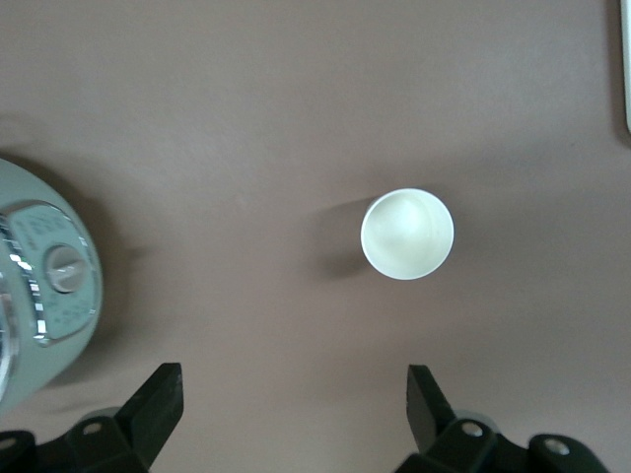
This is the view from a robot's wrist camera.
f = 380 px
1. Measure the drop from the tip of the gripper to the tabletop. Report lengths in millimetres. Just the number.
246
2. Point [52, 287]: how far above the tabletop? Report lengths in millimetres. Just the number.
100
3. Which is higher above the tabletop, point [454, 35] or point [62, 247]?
point [62, 247]
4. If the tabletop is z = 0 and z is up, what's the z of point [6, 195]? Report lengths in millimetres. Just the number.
84
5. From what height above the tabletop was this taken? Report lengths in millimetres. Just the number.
395
